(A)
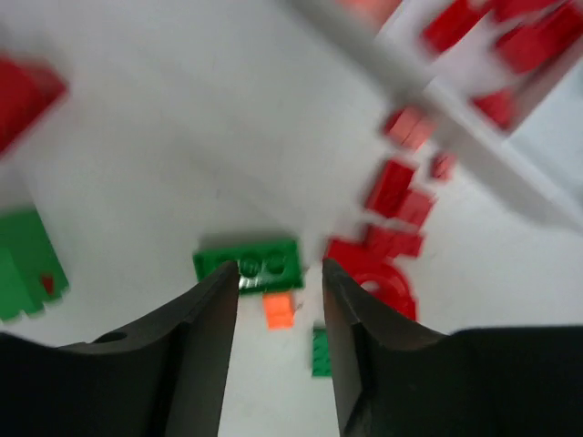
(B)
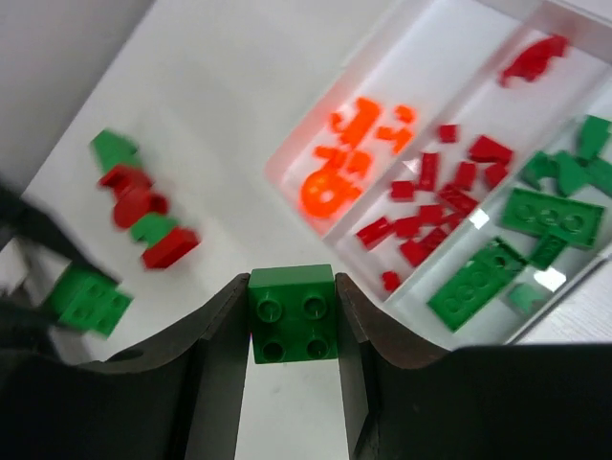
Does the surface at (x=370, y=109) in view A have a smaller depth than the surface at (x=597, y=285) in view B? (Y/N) Y.
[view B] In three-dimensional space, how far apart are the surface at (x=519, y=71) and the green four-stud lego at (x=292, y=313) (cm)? About 30.5 cm.
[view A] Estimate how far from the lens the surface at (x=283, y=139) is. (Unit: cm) About 21.8 cm.
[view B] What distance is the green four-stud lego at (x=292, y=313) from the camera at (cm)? About 13.4 cm.
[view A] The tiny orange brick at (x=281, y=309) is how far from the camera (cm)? About 22.8 cm.
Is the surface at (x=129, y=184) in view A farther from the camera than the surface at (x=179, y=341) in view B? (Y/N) Y.
